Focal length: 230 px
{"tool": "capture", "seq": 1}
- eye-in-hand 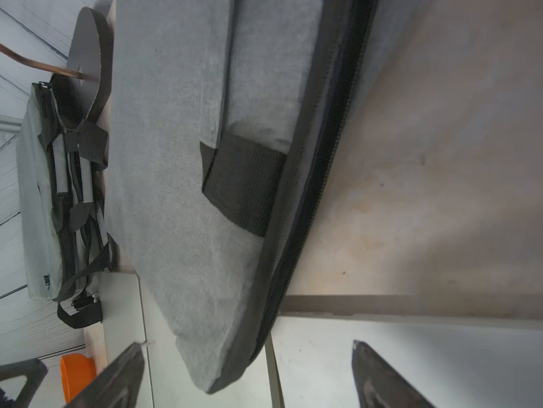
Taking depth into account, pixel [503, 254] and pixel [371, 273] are 5 centimetres apart.
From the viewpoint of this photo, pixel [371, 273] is 12 centimetres away.
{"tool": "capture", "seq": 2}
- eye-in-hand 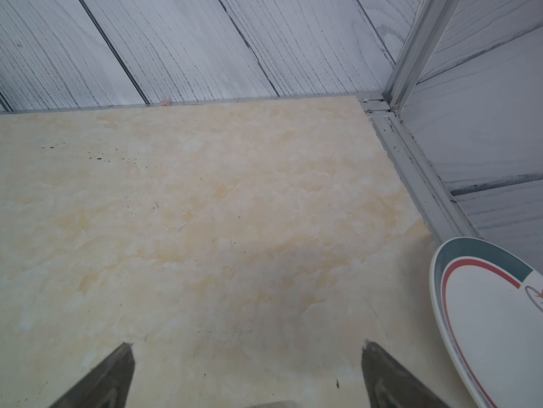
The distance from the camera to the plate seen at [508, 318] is 21 centimetres.
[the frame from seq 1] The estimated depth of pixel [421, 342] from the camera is 11 centimetres.
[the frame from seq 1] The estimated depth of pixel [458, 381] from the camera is 10 centimetres.
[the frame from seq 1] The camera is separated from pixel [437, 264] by 10 centimetres.
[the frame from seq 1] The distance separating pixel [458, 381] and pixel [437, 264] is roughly 5 centimetres.
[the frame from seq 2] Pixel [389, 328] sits 20 centimetres from the camera.
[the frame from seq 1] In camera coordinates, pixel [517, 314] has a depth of 9 centimetres.
